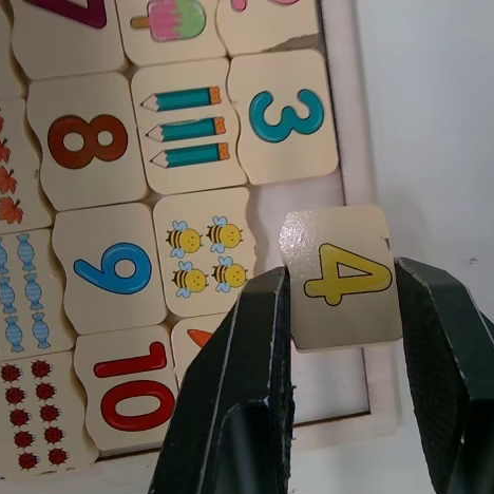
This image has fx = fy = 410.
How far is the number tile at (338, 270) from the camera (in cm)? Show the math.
Physical size ≈ 3.4 cm
Endpoints: (331, 208), (348, 346)
Size in the image = √((348 − 331)² + (346 − 208)²) = 139 px
Distance from the camera = focal length × physical size / size in the image = 410 × 3.4 / 139 = 10.0 cm
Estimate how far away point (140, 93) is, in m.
0.11
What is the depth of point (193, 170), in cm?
11.7
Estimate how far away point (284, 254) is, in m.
0.10
